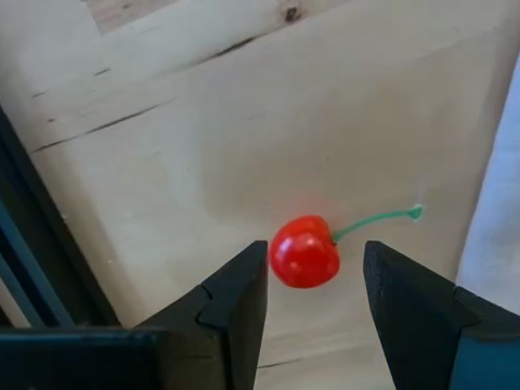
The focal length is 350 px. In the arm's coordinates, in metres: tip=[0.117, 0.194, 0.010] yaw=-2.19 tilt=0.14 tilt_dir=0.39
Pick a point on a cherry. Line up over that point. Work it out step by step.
Cherry: at (304, 251)
Spot straight below the gripper: (324, 244)
Gap right in the image: about -0.006 m
Gap up in the image: about -0.002 m
Image right, in the arm's axes = (cos(yaw), sin(yaw)) = (cos(-2.19), sin(-2.19)) = (-0.580, -0.814)
Image up, in the arm's axes = (-sin(yaw), cos(yaw)) = (0.814, -0.580)
Move = gap right * image right + gap up * image up = -0.006 * (-0.580, -0.814) + (-0.002) * (0.814, -0.580) = (0.002, 0.006) m
Target = tip + move = (0.117, 0.194) + (0.002, 0.006) = (0.119, 0.200) m
Distance to move = sqrt(0.002^2 + 0.006^2) = 0.006 m
Lined up before the move (within 0.02 m)? 0.006 < 0.02, so yes
